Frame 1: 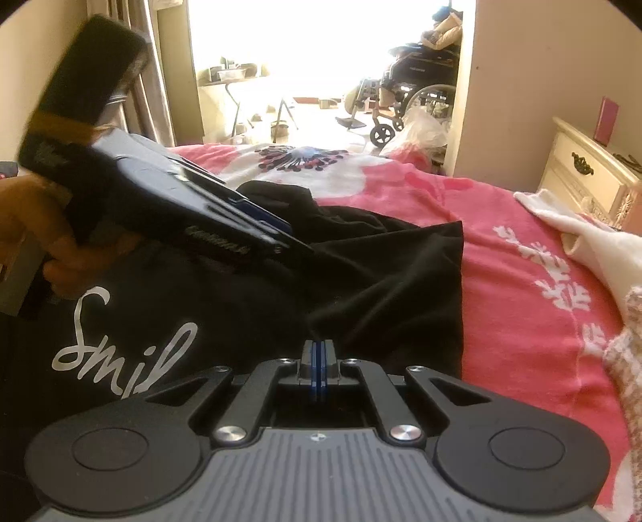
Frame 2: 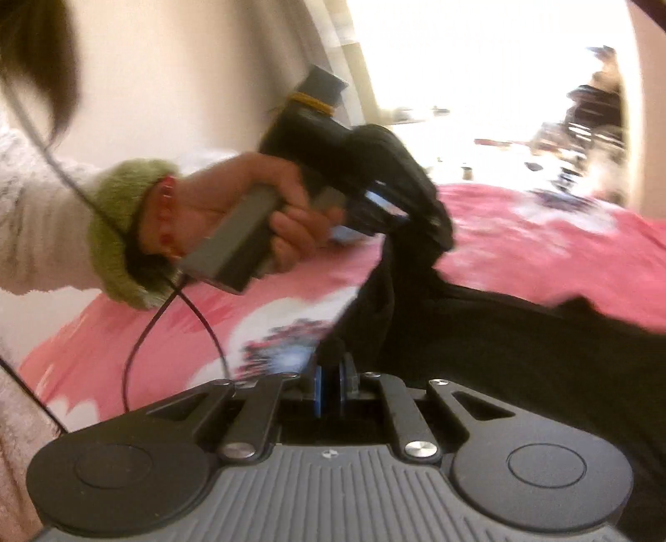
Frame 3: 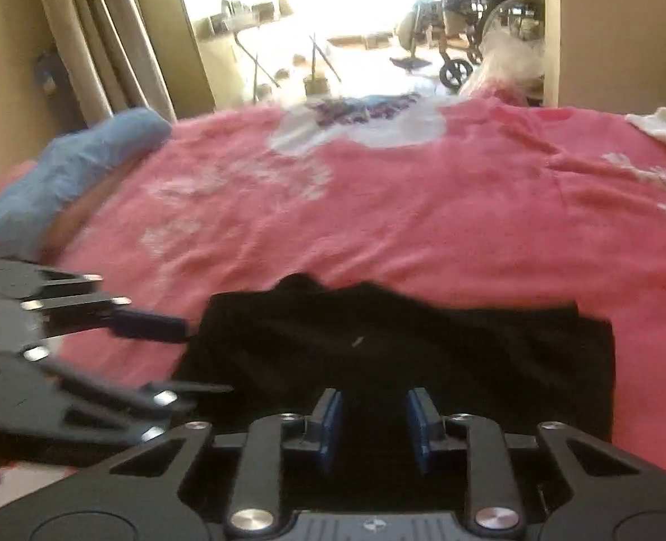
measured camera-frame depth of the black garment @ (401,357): 7.6 inches.
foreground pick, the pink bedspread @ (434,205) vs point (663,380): Point (663,380).
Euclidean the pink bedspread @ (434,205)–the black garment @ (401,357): 5.2 inches.
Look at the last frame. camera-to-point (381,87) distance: 68.0 inches.
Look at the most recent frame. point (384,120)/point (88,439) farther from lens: Point (384,120).
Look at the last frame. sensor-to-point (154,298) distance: 11.1 inches.
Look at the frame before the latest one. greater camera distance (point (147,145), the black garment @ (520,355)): Point (147,145).
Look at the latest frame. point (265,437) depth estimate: 3.2 inches.
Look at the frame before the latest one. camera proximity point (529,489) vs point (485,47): Point (529,489).
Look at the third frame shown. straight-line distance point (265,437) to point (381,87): 73.4 inches.
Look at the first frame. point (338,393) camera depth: 3.6 inches.
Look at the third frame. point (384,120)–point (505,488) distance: 15.1 inches.
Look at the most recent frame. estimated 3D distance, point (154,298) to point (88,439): 6.9 inches.
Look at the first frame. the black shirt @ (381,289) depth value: 7.8 inches.
